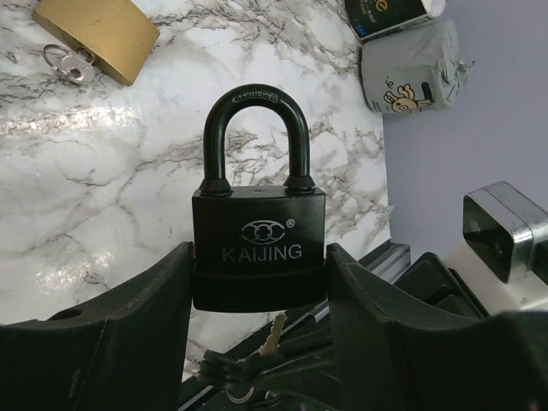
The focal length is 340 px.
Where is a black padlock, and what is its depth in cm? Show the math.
Pixel: (259, 235)
Edges: (259, 84), (259, 311)
Span in the image = 311 - 84 = 227 px
True span ≈ 8.9 cm
Depth = focal length × true span / span in the image = 340 × 8.9 / 227 = 13.3 cm
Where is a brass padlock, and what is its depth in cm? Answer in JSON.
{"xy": [111, 29], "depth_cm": 22.8}
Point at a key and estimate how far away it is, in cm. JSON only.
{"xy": [269, 347], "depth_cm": 19.6}
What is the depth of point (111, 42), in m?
0.229
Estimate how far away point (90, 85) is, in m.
0.236
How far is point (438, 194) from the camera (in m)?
0.584
